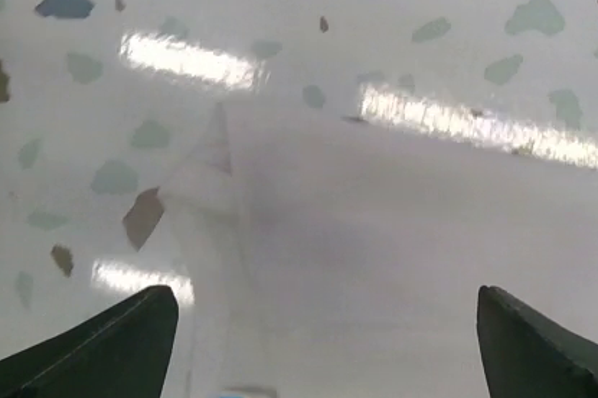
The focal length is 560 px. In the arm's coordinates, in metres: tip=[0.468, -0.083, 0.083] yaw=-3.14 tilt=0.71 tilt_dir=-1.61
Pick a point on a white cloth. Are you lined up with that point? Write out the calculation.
White cloth: pixel (366, 232)
Spot straight below the gripper: (325, 246)
Error right in the image ≈ 0.016 m
Error up in the image ≈ 0.006 m
Image right, in the arm's axes = (cos(yaw), sin(yaw)) = (cos(-3.14), sin(-3.14)) = (-1.000, -0.002)
Image up, in the arm's axes = (-sin(yaw), cos(yaw)) = (0.002, -1.000)
Move = error right × image right + error up × image up = 0.016 × (-1.000, -0.002) + 0.006 × (0.002, -1.000) = (-0.016, -0.006) m
Target = tip + move = (0.468, -0.083) + (-0.016, -0.006) = (0.452, -0.089) m
Distance to move = √((-0.016)² + (-0.006)²) = 0.017 m
Lined up (within 0.02 m)? 0.017 < 0.02, so yes
